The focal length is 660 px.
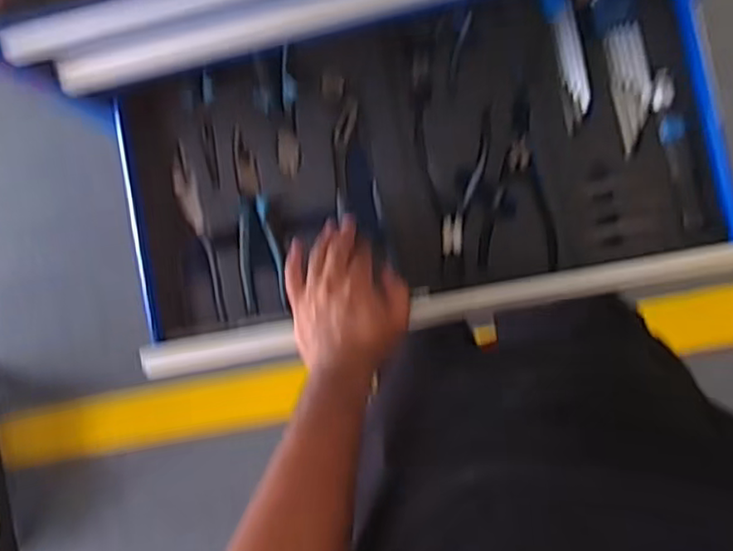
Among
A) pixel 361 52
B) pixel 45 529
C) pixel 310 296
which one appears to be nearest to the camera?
pixel 310 296

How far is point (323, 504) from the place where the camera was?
1.624ft

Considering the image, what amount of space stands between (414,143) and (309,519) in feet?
1.235

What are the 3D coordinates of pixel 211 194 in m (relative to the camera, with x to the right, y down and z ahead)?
(-0.166, -0.086, 0.704)

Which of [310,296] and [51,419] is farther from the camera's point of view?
[51,419]

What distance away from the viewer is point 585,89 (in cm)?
64.8

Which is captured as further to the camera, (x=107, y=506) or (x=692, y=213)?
(x=107, y=506)

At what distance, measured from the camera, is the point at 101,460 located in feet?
5.068

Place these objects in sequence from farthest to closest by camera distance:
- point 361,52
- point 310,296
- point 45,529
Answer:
point 45,529 > point 361,52 > point 310,296

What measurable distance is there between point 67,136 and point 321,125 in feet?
3.540

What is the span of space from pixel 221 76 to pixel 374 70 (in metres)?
0.165

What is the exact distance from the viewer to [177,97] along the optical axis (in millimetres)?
708

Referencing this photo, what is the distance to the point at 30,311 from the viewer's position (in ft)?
5.139

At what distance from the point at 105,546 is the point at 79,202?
820 mm

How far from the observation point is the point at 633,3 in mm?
646

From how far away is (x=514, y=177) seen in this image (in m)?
0.670

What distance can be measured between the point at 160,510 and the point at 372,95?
1295mm

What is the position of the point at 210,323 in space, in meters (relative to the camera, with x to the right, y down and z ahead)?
(-0.165, 0.050, 0.697)

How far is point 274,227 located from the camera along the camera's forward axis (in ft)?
2.257

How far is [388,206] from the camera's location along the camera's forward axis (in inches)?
26.75

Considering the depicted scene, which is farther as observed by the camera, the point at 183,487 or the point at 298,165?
the point at 183,487

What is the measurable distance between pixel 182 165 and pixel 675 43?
513 mm

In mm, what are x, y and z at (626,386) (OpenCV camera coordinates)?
(230, 98, 585)
